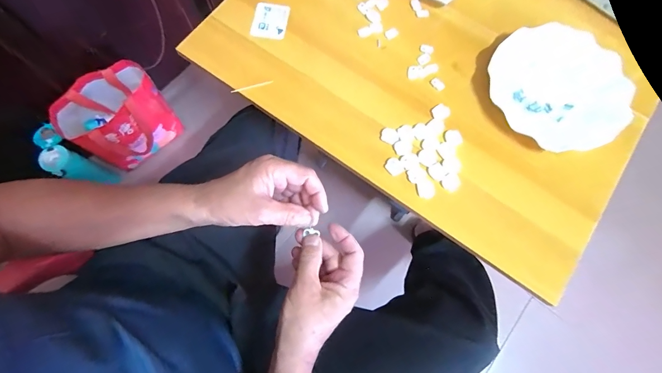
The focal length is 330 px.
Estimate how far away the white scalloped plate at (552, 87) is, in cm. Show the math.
Opposite edges: (489, 87), (635, 87)
True span ≈ 20.1 cm
Apparent span = 635 - 489 = 146 px
Depth = focal length · true span / apparent span = 330 · 20.1 / 146 = 45.4 cm
